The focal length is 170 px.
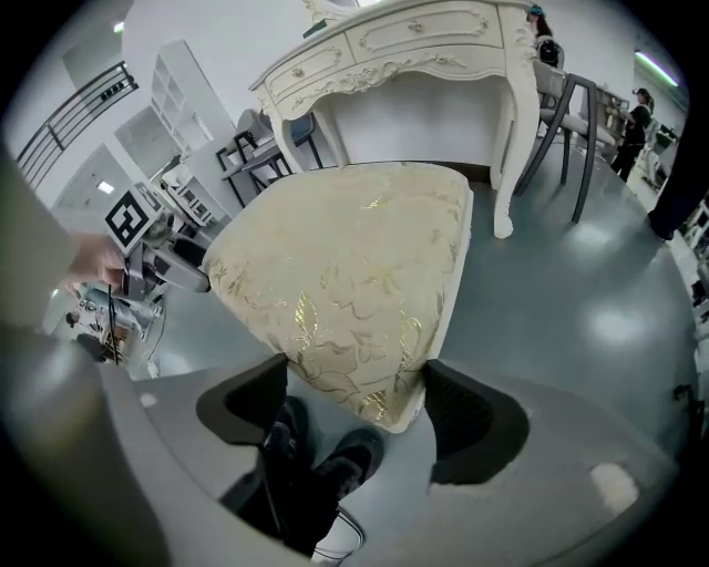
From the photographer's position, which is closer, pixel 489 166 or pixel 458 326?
pixel 458 326

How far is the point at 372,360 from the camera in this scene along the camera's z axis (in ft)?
0.243

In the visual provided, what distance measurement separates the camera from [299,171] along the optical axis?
75.8 centimetres

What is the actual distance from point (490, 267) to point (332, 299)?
63.5 centimetres

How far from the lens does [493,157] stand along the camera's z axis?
0.565m

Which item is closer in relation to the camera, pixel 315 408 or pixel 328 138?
pixel 315 408

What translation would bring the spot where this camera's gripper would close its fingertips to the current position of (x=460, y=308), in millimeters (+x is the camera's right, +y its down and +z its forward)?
(333, 41, 365)

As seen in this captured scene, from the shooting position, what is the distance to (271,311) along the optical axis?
9.9 centimetres

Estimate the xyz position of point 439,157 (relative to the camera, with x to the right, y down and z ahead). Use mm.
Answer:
(464, -671, 761)

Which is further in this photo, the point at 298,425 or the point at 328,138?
the point at 328,138

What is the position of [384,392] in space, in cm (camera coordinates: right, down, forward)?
(1.4, 5.3, 6.9)

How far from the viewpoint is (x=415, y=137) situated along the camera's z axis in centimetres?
72.7

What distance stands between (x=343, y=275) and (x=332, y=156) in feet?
3.994

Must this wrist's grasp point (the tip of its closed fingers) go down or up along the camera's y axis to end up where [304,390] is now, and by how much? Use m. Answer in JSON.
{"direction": "down", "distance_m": 0.303}

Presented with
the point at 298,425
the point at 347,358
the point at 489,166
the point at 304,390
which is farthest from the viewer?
the point at 489,166

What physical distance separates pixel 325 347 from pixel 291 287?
0.143 feet

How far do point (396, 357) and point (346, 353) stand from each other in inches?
0.94

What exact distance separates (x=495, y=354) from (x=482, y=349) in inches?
1.65

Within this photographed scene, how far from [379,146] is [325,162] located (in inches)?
16.81

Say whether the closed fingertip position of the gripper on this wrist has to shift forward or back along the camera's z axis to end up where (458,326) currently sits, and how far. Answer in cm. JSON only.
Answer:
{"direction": "forward", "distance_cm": 34.1}

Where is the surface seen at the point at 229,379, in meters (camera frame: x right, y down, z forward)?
(-0.046, 0.037, 0.048)

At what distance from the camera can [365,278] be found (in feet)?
0.314

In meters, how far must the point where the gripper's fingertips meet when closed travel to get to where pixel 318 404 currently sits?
0.470

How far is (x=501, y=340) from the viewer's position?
377 mm

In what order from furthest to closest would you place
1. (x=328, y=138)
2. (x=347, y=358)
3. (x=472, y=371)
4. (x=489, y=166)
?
(x=328, y=138), (x=489, y=166), (x=347, y=358), (x=472, y=371)

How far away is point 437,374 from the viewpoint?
0.063 m

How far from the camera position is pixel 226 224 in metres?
1.442
